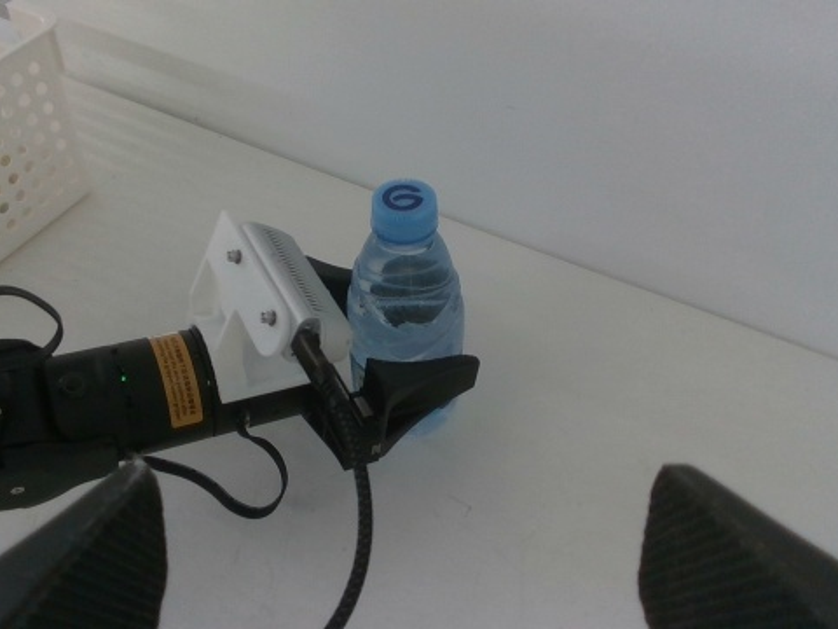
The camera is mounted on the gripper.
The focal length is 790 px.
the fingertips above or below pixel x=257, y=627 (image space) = above
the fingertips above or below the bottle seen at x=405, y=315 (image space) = below
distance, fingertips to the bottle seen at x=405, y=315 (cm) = 27.6
